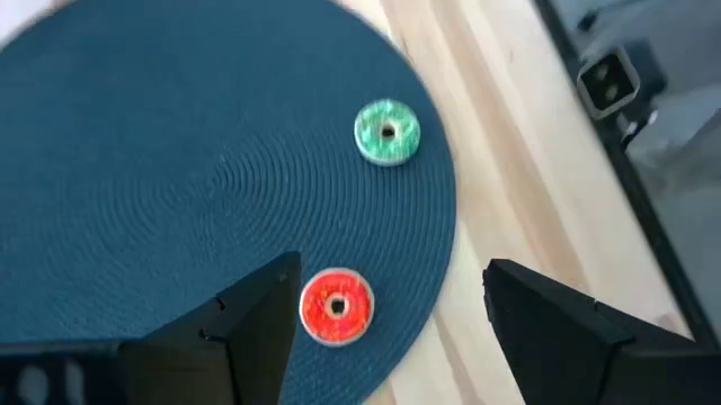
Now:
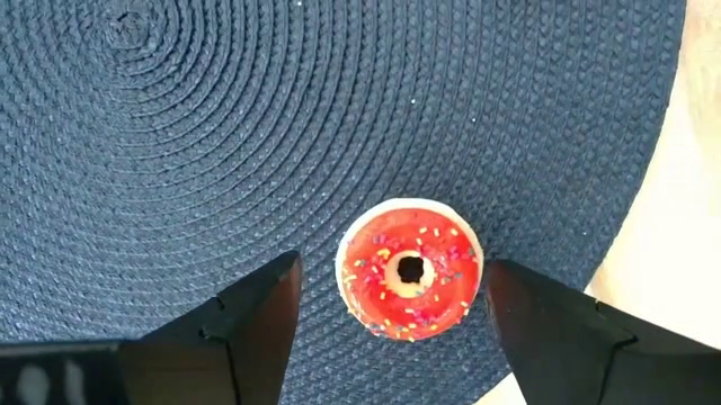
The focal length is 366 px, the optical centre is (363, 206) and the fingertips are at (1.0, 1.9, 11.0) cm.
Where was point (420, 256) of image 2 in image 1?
[342, 298]
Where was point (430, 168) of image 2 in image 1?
[348, 257]
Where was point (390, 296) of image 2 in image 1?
[326, 317]
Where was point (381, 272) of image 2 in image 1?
[322, 304]
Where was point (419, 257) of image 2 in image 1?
[342, 298]
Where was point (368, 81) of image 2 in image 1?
[319, 211]
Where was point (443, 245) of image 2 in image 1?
[354, 292]
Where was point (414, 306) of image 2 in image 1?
[339, 323]
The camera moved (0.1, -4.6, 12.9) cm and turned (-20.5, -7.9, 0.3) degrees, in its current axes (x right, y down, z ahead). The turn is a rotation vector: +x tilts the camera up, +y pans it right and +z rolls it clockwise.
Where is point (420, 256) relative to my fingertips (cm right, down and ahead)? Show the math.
Same point in image 1: (342, 298)
Lens distortion: small
With the camera's turn undone = (342, 298) rotated by (20.5, 7.9, -0.3) degrees = (393, 165)
Shift in y = 165 - 256 = -91 px
Pixels from centre = 165 - 206 = -41 px
Depth = (focal length * move down - pixels from centre * move ahead) / shift = (366 * (-4.6) - (-41) * 12.9) / (-91) = (-1683.6 - (-528.9)) / (-91) = -1154.7 / (-91) = 12.7 cm
Right of the camera = (x - centre x) * depth / focal length = (420 - 363) * 12.7 / 366 = 2.0 cm
Down from the camera = (y - centre y) * depth / focal length = (256 - 206) * 12.7 / 366 = 1.7 cm
Offset = (right, down, depth) - fingertips = (2.0, 1.7, 12.7) - (1.0, 1.9, 11.0) = (1.0, -0.2, 1.7) cm
Between the fingers? no
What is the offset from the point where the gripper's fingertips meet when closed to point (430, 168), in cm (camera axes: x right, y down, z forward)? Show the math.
Same point in image 1: (348, 257)
Lens distortion: small
With the camera's turn undone = (348, 257) rotated by (20.5, 7.9, -0.3) degrees = (399, 124)
Shift in y = 124 - 168 = -44 px
Pixels from centre = 124 - 206 = -82 px
Depth = (focal length * move down - pixels from centre * move ahead) / shift = (366 * (-4.6) - (-82) * 12.9) / (-44) = (-1683.6 - (-1057.8)) / (-44) = -625.8 / (-44) = 14.2 cm
Right of the camera = (x - centre x) * depth / focal length = (430 - 363) * 14.2 / 366 = 2.6 cm
Down from the camera = (y - centre y) * depth / focal length = (168 - 206) * 14.2 / 366 = -1.5 cm
Offset = (right, down, depth) - fingertips = (2.6, -1.5, 14.2) - (1.0, 1.9, 11.0) = (1.6, -3.4, 3.2) cm
Between the fingers? no
